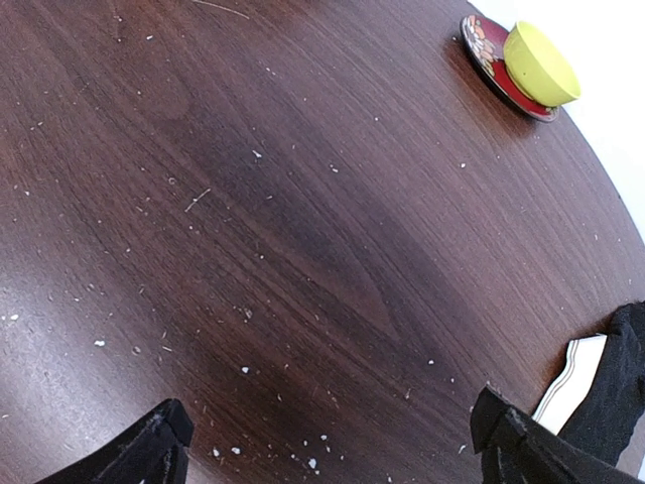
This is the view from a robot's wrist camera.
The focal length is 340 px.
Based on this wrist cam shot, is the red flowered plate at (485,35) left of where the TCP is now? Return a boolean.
False
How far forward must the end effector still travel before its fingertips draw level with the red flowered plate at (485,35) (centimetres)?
34.1
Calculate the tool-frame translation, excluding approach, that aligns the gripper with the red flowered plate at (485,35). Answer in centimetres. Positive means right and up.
[18.8, 18.0]
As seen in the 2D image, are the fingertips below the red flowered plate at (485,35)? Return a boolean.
True
